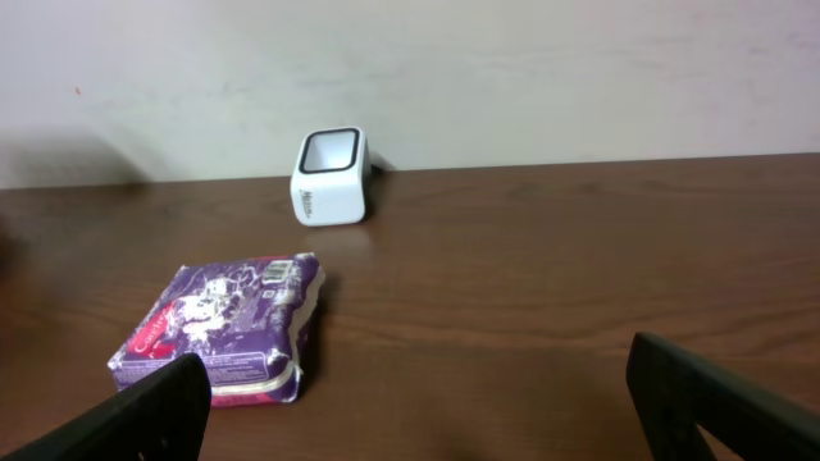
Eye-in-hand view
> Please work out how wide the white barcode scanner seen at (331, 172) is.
Roughly 8.9 cm.
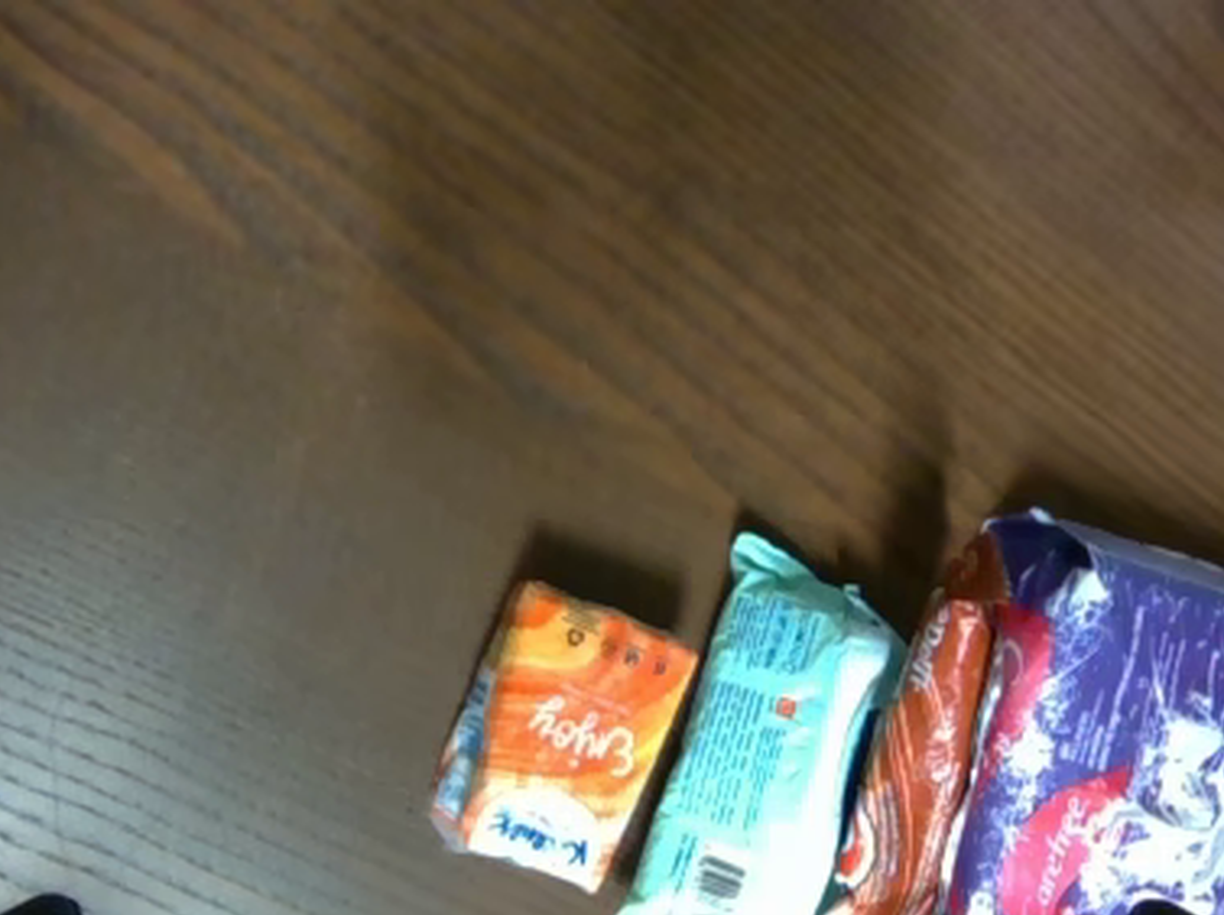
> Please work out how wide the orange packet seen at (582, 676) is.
Roughly 5.5 cm.
